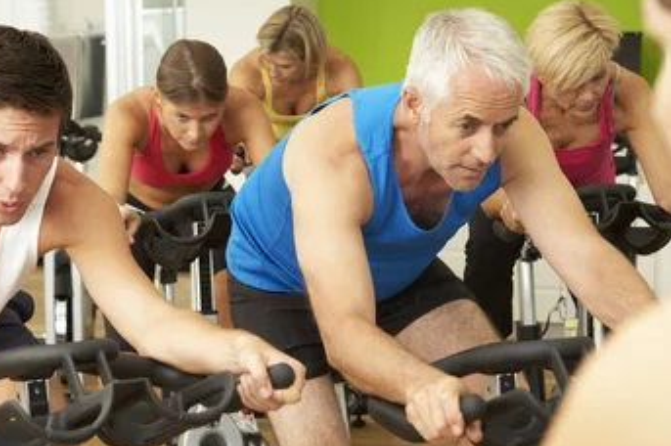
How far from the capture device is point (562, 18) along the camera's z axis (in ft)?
12.4

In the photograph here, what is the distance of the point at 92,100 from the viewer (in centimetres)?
858

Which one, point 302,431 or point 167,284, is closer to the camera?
point 302,431

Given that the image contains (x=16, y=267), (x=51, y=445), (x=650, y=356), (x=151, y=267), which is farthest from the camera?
(x=151, y=267)

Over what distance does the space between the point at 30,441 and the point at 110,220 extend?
2.51ft

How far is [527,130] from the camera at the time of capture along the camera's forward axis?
2.81 m

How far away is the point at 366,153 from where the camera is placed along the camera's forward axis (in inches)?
104

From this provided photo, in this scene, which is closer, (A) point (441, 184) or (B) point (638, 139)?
(A) point (441, 184)

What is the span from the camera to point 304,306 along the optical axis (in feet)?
9.46

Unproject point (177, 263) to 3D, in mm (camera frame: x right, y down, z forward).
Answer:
(-351, 89, 3298)

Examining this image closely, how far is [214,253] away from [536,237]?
106 centimetres

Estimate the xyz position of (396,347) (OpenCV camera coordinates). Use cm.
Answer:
(9, 19, 226)

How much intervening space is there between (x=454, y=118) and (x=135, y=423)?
2.97 ft

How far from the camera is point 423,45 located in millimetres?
2625

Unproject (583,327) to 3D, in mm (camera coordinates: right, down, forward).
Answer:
(670, 282, 4023)

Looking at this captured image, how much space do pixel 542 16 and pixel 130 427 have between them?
2249 millimetres

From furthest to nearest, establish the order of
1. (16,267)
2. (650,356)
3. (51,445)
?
1. (16,267)
2. (51,445)
3. (650,356)

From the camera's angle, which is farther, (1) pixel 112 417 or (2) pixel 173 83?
(2) pixel 173 83

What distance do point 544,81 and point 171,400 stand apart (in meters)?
2.10

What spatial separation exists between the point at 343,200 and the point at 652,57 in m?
4.57

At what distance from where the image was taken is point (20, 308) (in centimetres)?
290

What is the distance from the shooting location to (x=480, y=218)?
176 inches

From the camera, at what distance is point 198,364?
2.33m
